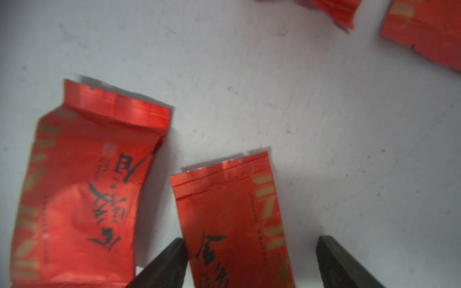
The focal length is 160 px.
Is the loose tea bag near x=231, y=212 at a distance of less than 1 centimetre from the tips of the gripper fingers? (yes/no)
Answer: no
